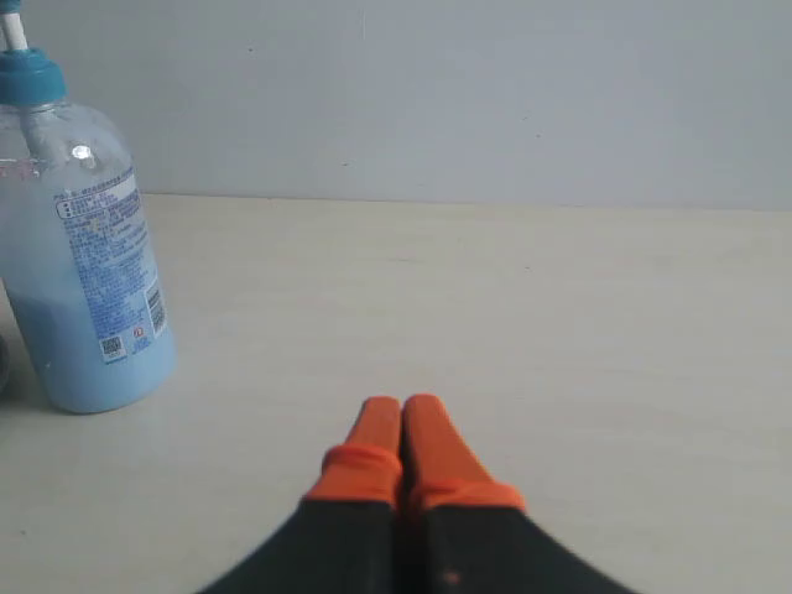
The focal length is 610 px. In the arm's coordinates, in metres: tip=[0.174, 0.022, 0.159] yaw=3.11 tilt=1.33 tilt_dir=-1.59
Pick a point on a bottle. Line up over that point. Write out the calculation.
Bottle: at (78, 266)
Where the gripper would land: below the image
Gap right in the image ~ -0.180 m
Gap up in the image ~ 0.210 m
Image right, in the arm's axes = (cos(yaw), sin(yaw)) = (cos(3.11), sin(3.11)) = (-1.000, 0.032)
Image up, in the arm's axes = (-sin(yaw), cos(yaw)) = (-0.032, -1.000)
Move = gap right * image right + gap up * image up = -0.180 * (-1.000, 0.032) + 0.210 * (-0.032, -1.000) = (0.173, -0.216) m
Target = tip + move = (0.174, 0.022) + (0.173, -0.216) = (0.347, -0.194) m
Distance to move = sqrt(0.173**2 + (-0.216)**2) = 0.277 m
Lined up before moving (within 0.02 m)? 0.277 >= 0.02, so no
